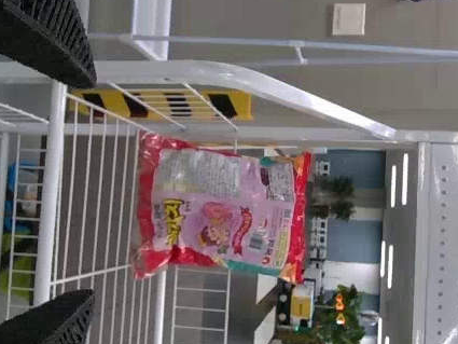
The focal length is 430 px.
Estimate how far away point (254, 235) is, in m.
0.514
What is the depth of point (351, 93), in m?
1.577
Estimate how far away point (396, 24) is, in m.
1.568
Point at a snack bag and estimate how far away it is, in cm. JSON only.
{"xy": [212, 207], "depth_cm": 50.0}
